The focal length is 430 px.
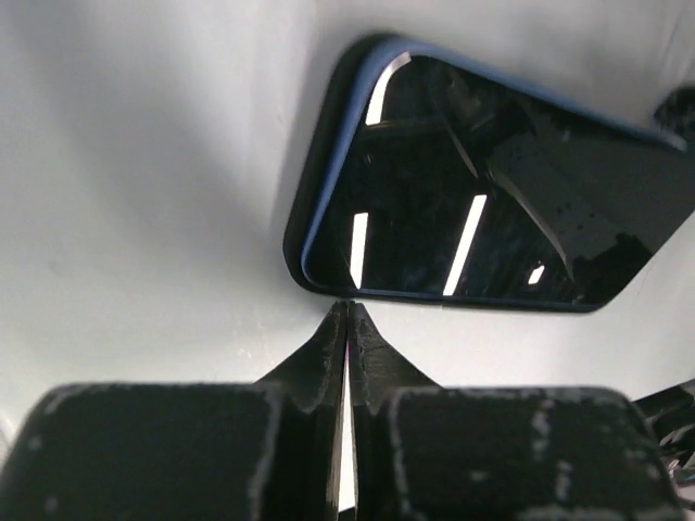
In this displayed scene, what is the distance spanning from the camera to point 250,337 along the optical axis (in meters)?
0.151

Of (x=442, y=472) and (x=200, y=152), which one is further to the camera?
(x=200, y=152)

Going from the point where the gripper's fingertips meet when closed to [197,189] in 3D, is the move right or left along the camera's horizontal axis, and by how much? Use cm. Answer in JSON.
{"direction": "left", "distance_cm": 4.1}

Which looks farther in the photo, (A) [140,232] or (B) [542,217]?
(B) [542,217]

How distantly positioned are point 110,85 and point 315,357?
8.0 centimetres

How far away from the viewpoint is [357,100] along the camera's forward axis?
11.0 cm

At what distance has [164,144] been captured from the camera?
11.0 centimetres

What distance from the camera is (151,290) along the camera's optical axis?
0.129m

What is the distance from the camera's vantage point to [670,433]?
12.41 inches

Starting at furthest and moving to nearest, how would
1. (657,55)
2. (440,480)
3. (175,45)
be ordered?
1. (657,55)
2. (175,45)
3. (440,480)

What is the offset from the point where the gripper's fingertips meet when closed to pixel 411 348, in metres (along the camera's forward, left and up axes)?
(0.025, -0.027, -0.020)

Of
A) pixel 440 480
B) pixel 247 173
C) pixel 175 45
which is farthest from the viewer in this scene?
pixel 247 173

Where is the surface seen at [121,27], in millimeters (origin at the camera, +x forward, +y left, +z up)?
(95, 52, 52)

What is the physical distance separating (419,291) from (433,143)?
0.177 ft

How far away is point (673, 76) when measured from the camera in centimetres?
15.5

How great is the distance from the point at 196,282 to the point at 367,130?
0.231 feet

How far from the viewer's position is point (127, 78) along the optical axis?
100mm

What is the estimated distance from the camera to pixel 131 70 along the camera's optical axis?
3.93 inches

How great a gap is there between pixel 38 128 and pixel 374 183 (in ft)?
0.276

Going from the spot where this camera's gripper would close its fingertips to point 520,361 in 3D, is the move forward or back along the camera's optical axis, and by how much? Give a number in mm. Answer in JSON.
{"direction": "forward", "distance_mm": 65}

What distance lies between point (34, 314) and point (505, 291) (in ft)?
0.525

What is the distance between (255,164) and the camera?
121mm

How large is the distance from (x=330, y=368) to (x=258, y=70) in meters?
0.077

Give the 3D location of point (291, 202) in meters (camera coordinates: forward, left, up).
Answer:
(0.130, 0.018, 0.017)

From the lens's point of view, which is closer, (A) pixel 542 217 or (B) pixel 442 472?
(B) pixel 442 472

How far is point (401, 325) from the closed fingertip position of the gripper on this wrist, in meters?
0.028

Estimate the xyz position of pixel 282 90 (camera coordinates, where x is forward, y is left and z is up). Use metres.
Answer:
(0.113, 0.018, 0.045)
